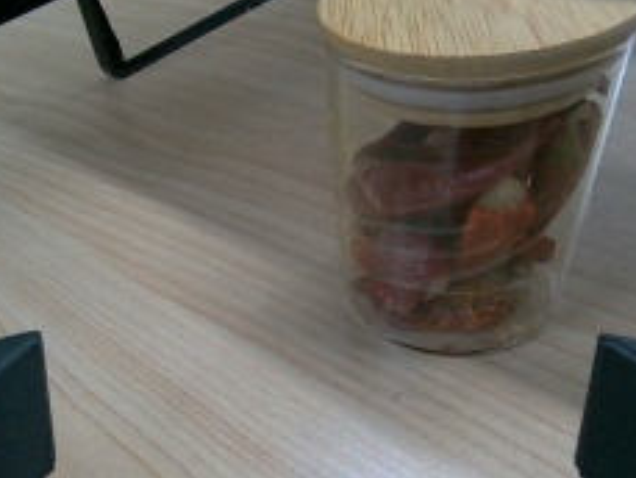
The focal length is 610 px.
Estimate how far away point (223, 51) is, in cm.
31.2
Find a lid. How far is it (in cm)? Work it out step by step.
Pixel: (451, 37)
Endpoints: (329, 36), (629, 36)
Apparent size = 629 - 329 = 300 px
Real size ~ 4.9 cm
Depth = focal length * real size / apparent size = 610 * 4.9 / 300 = 10.0 cm
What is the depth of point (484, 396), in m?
0.142
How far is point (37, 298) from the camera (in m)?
0.195
